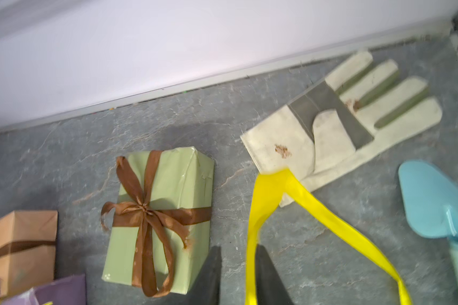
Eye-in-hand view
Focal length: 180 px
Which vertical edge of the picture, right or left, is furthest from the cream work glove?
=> left
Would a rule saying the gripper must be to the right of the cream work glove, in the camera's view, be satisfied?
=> no
